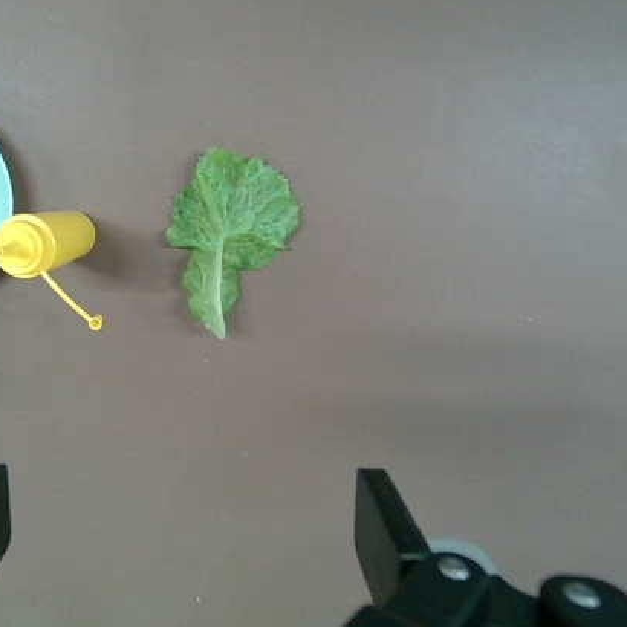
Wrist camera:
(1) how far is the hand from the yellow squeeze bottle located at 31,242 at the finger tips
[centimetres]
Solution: ~29.8 centimetres
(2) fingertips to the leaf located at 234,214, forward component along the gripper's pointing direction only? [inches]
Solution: ~15.5 inches
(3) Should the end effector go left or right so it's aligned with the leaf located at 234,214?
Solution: right
